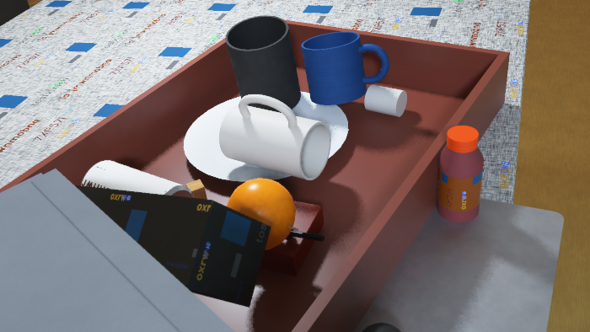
distant one of pixel (453, 160), the mug near (339, 67) = The mug near (339, 67).
3D distance between the box near (191, 239) and the mug near (339, 67) = 15 inches.
camera-to-box near (191, 239) distance = 18 inches.
closest to lens, pixel (353, 109) or pixel (263, 206) = Pixel (263, 206).
Euclidean distance the cylinder near (385, 100) to pixel (351, 224) = 9 inches.
pixel (297, 104) → pixel (353, 109) length = 3 inches.
deeper object, pixel (69, 81) vs the cylinder near (385, 100) = Pixel (69, 81).
